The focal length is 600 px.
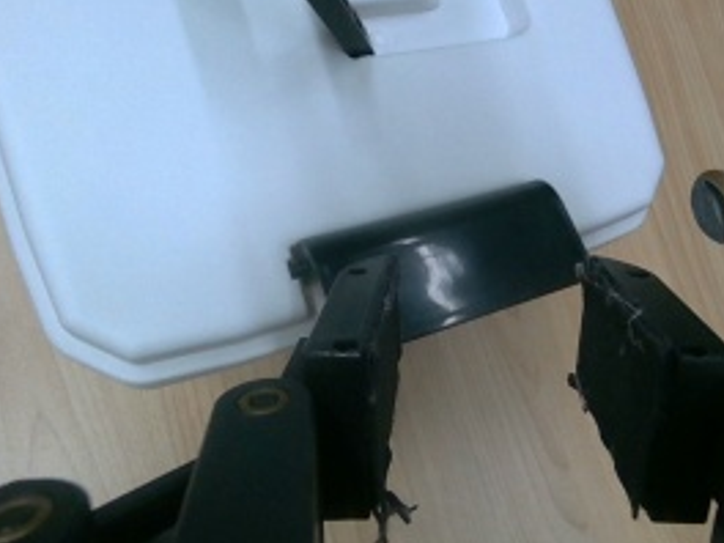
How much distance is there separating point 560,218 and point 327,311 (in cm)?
8.2

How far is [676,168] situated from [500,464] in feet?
0.70

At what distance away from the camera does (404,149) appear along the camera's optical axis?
15.6 cm

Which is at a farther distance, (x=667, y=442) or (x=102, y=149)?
(x=102, y=149)

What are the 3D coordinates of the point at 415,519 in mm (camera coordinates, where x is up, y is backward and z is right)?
(-120, -284, 26)

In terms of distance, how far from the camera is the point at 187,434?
0.27m

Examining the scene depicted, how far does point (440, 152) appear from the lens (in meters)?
0.16

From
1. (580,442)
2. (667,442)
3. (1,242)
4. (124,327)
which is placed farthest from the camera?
(580,442)

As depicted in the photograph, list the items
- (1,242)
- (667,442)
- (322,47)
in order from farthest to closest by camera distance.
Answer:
(1,242) > (322,47) > (667,442)

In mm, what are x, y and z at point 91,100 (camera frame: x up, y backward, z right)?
(39, -142, -60)

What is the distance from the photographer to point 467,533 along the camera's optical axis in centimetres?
28.8

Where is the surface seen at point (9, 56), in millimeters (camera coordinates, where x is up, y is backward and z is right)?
(47, -140, -76)

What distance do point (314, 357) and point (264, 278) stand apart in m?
0.07

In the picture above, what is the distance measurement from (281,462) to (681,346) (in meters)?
0.05

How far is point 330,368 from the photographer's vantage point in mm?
75

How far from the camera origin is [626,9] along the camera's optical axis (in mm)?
367

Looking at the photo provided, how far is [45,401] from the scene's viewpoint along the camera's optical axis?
261 mm

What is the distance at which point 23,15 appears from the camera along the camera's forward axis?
0.467 ft

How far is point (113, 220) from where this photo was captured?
138mm

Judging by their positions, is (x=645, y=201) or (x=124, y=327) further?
(x=645, y=201)

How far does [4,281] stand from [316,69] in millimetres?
184

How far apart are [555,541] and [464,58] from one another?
0.821 ft

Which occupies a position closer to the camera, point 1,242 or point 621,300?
point 621,300
